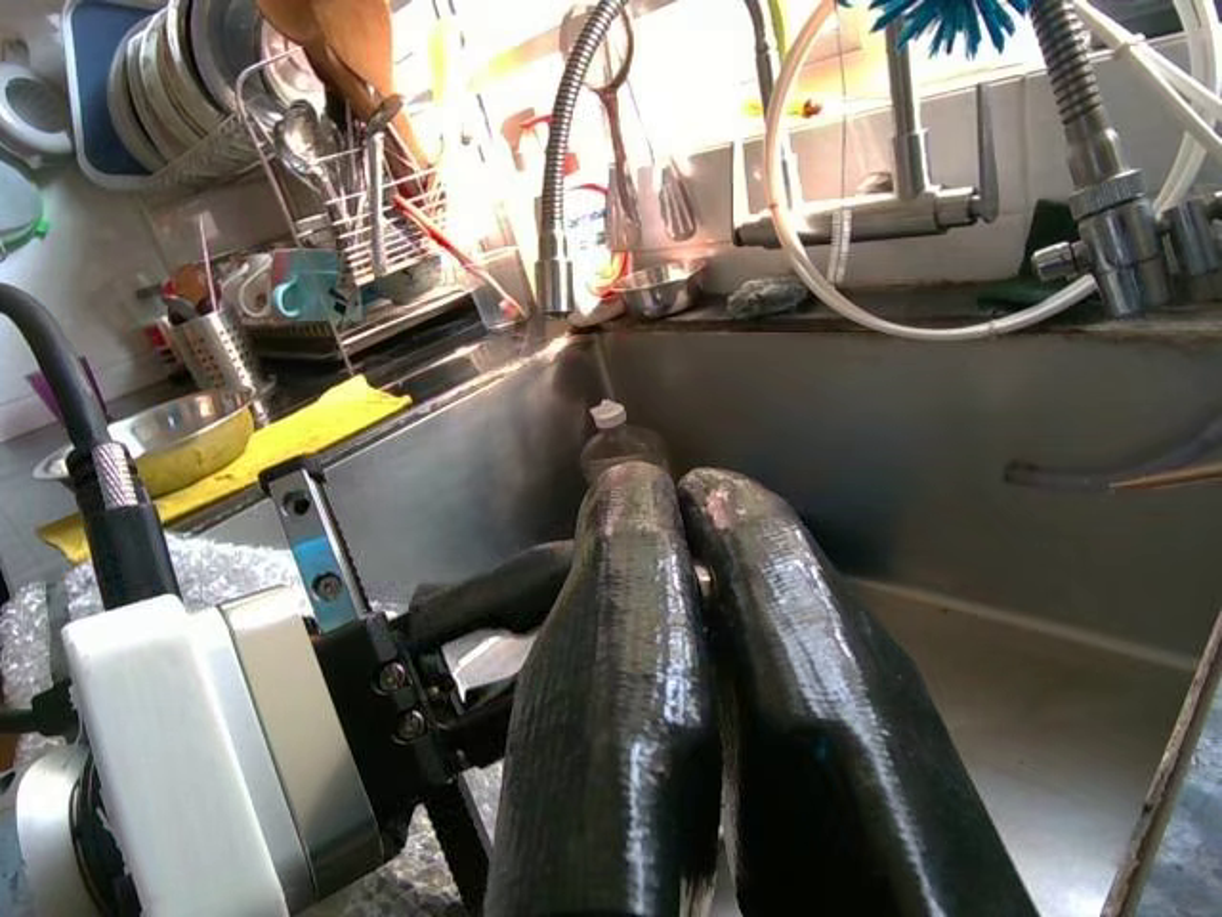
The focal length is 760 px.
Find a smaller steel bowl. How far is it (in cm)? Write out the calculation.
Location: (659, 291)
Edge pixels: (624, 301), (700, 281)
Apparent span = sqrt((700 - 624)^2 + (301 - 281)^2) = 79 px
Actual span ≈ 6.9 cm
Distance = focal length * actual span / apparent span = 760 * 6.9 / 79 = 66.4 cm
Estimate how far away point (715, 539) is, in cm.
7.8
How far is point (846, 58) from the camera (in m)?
0.49
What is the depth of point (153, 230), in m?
1.08
